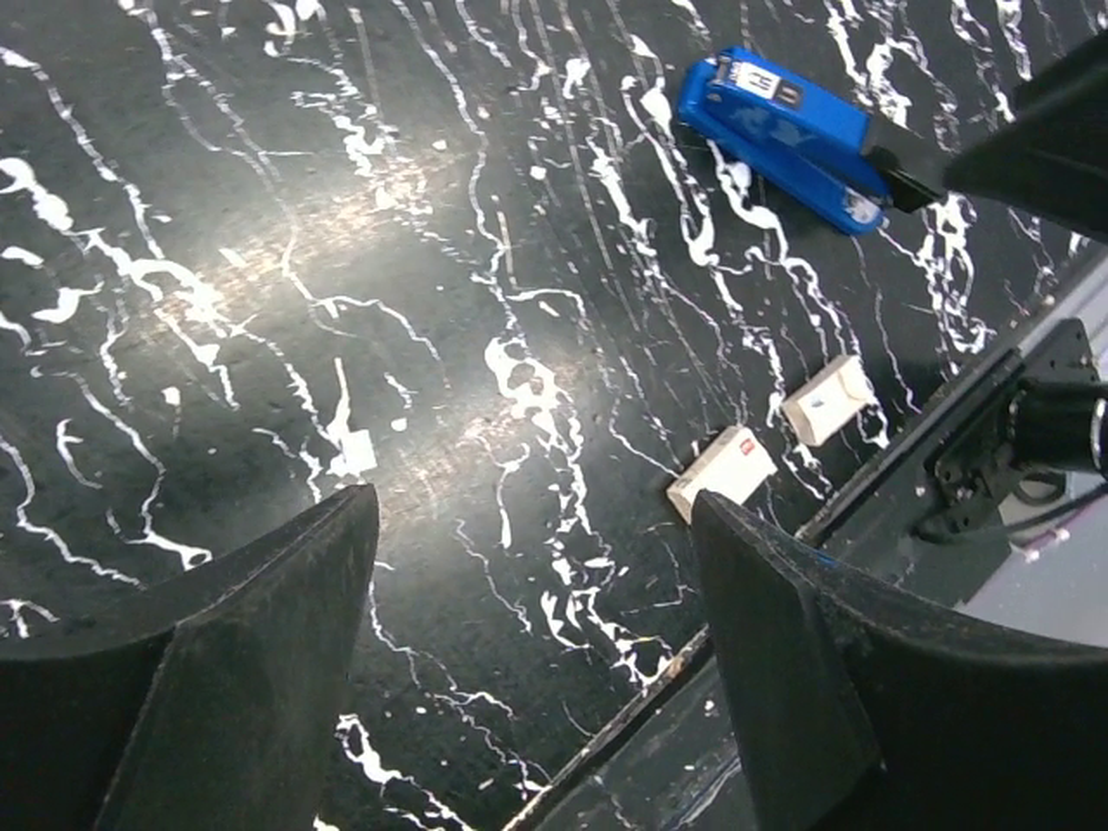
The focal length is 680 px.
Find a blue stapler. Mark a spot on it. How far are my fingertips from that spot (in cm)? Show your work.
Where the fingertips would meet: at (532, 504), depth ≈ 14.9 cm
Blue stapler: at (837, 156), depth ≈ 35.2 cm
Ahead = object depth − fingertip depth = 35.2 − 14.9 = 20.3 cm
Right of the fingertips ≈ 15.6 cm
Down from the fingertips ≈ -15.6 cm
Straight-line distance = √(ahead² + right² + down²) = √(20.3² + 15.6² + (-15.6)²) = 30.0 cm
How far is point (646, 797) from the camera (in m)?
0.374
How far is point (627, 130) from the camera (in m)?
0.343
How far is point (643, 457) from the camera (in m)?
0.358
